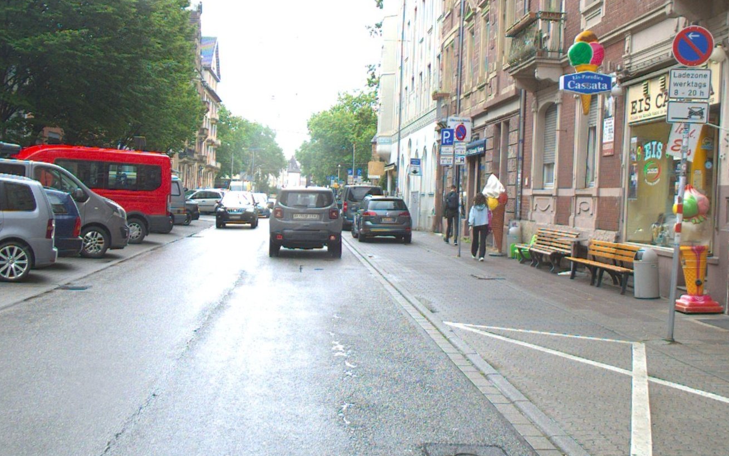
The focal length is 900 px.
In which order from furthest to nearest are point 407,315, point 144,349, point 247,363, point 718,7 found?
1. point 718,7
2. point 407,315
3. point 144,349
4. point 247,363

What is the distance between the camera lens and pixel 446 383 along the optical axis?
24.5 feet

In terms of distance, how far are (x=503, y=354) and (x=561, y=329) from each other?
1676 mm

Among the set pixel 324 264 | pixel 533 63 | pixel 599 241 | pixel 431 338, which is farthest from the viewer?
pixel 533 63

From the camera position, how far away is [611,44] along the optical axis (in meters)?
17.5

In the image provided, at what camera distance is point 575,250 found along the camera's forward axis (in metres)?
18.0

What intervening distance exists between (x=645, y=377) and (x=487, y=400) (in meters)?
1.79

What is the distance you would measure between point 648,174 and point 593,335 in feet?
21.3

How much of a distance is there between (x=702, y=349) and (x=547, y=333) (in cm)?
161

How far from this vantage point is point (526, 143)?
2386cm

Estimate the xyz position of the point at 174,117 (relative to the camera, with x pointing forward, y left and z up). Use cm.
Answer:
(5237, 1121, 622)

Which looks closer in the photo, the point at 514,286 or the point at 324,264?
the point at 514,286

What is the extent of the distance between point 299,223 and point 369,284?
613cm

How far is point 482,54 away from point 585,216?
12676 mm

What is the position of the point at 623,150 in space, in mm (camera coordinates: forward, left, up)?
(16681, -4728, 1359)

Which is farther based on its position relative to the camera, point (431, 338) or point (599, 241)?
point (599, 241)

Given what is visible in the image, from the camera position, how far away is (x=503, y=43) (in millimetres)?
26578

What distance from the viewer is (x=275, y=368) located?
784 cm

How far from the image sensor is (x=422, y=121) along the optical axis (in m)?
43.9

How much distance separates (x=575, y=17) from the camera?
19819 mm

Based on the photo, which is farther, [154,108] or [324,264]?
[154,108]

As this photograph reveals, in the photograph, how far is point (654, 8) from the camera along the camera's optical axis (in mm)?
15052

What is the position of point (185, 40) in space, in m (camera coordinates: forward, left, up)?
(40.90, 8.31, 8.24)
